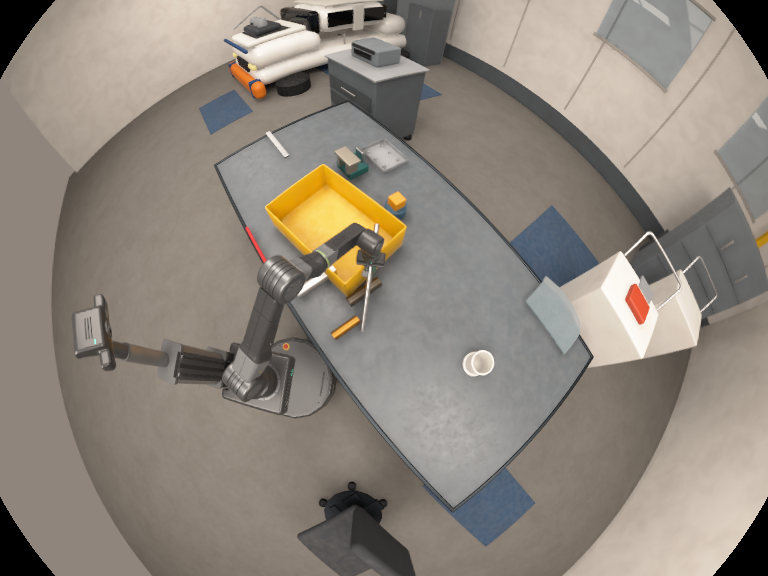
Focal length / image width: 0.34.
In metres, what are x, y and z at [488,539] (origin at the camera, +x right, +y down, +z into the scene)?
(0.914, 2.199, 1.418)

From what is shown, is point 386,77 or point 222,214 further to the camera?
point 222,214

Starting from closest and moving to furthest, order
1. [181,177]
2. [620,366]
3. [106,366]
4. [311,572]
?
[106,366], [311,572], [620,366], [181,177]

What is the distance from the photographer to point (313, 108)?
9.506 feet

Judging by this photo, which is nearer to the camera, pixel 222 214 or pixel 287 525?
pixel 287 525

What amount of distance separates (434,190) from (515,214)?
148.6 centimetres

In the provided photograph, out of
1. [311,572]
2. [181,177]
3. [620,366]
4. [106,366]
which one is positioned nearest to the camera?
[106,366]

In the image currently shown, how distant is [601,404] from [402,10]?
650.3 cm

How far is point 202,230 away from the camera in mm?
2202

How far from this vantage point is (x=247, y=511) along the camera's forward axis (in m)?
1.410

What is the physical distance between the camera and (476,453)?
3.391ft

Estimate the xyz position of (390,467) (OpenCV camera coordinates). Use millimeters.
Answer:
(49, 1348, 1662)

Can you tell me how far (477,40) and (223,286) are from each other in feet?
18.141

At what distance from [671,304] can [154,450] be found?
193.97 inches

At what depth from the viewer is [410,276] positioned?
4.283 feet

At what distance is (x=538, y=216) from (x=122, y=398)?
488.5 cm

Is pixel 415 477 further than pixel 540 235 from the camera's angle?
No

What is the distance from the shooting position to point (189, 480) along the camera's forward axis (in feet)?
4.664

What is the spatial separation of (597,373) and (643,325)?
1.116m

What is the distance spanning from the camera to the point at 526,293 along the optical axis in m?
1.320

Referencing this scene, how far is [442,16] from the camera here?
260.7cm

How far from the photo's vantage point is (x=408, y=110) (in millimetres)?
2274

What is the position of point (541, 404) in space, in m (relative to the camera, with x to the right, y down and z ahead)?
(0.829, 0.613, 1.121)
